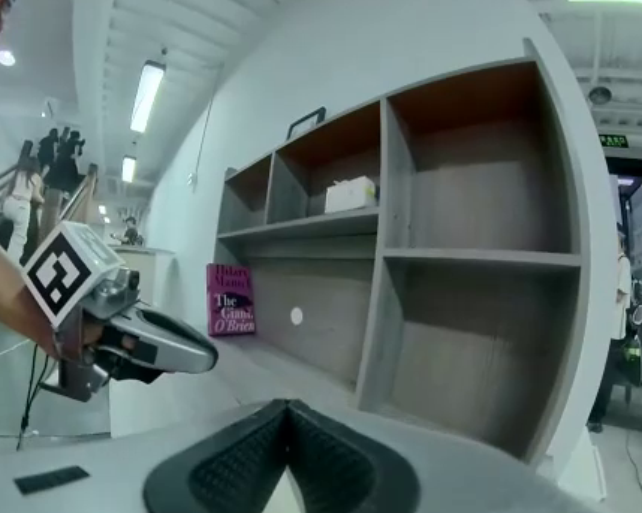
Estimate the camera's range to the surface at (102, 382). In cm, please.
12.9 centimeters
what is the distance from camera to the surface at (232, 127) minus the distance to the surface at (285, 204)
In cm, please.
62.3 centimeters
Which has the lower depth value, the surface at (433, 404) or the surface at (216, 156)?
the surface at (433, 404)
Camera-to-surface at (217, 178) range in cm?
124.7 centimeters
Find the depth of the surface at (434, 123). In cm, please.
40.3 centimeters
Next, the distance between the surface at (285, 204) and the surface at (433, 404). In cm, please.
55.9 centimeters
